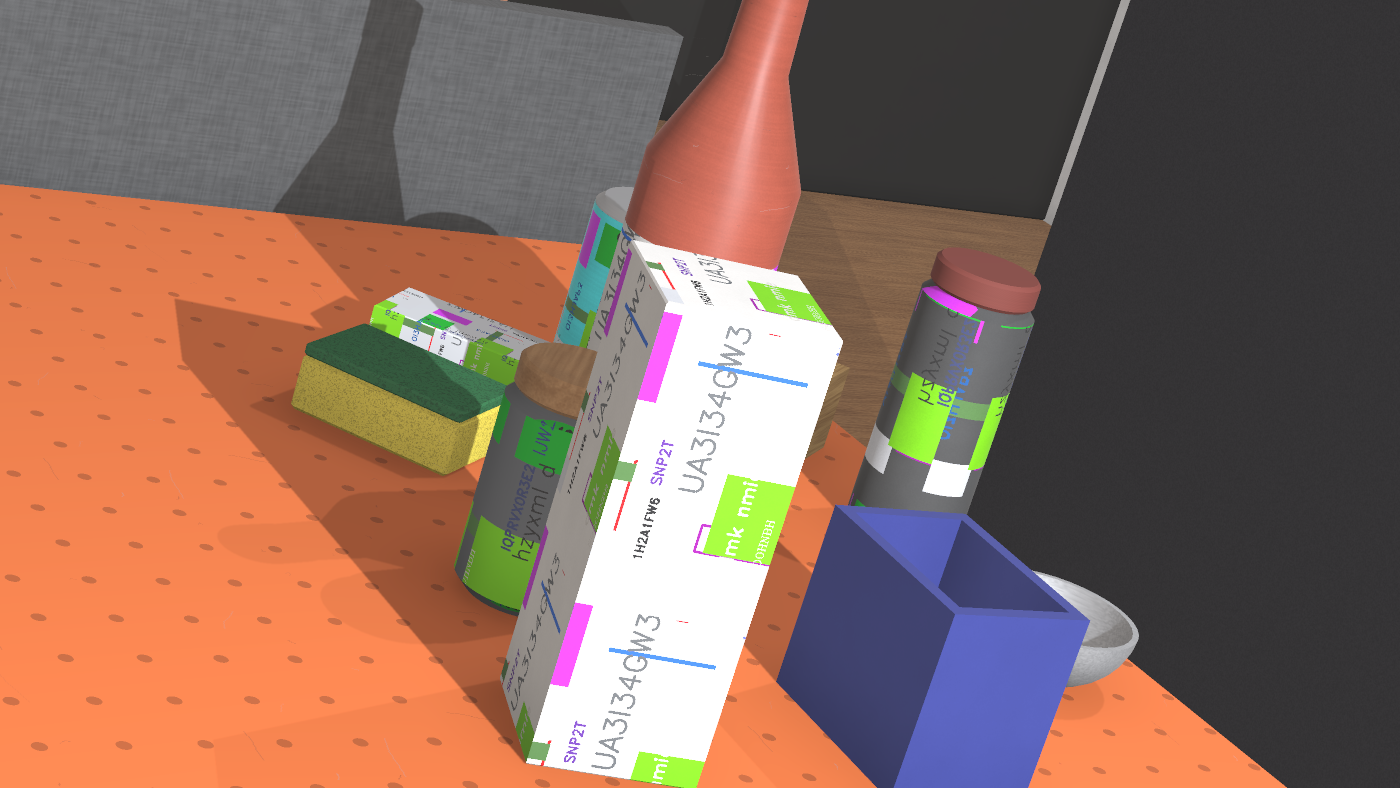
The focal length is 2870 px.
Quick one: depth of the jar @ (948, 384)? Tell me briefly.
1451 mm or so.
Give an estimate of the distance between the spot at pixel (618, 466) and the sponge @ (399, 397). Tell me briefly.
The distance is about 320 mm.
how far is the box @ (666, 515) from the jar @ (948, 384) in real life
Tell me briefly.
Roughly 371 mm in a straight line.
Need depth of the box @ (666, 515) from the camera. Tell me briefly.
Close to 1111 mm.
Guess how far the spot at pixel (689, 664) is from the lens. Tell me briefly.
The camera is 1139 mm from the spot at pixel (689, 664).
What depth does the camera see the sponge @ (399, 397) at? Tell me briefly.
Depth: 1396 mm.
